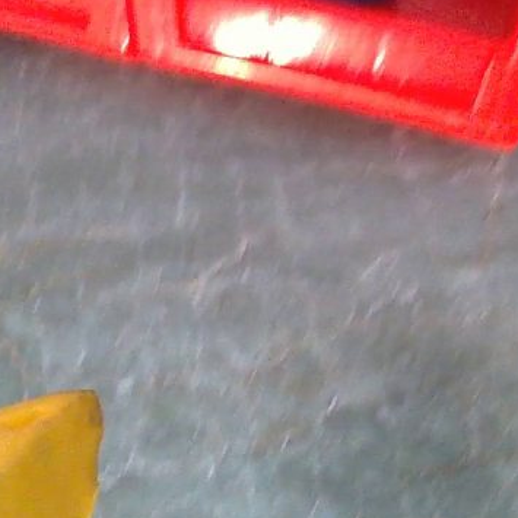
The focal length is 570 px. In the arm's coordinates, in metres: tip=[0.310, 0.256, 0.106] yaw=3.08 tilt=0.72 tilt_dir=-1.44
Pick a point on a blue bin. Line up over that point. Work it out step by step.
Blue bin: at (330, 76)
Going straight down, the gripper lands at: (369, 386)
Offset right in the image: about -0.007 m
Offset up in the image: about 0.089 m
Image right, in the arm's axes = (cos(yaw), sin(yaw)) = (cos(3.08), sin(3.08)) = (-0.998, 0.062)
Image up, in the arm's axes = (-sin(yaw), cos(yaw)) = (-0.062, -0.998)
Move = offset right * image right + offset up * image up = -0.007 * (-0.998, 0.062) + 0.089 * (-0.062, -0.998) = (0.001, -0.089) m
Target = tip + move = (0.310, 0.256) + (0.001, -0.089) = (0.311, 0.167) m
Length of the move = sqrt(0.001^2 + (-0.089)^2) = 0.089 m
Lined up before moving (within 0.02 m)? 0.089 >= 0.02, so no
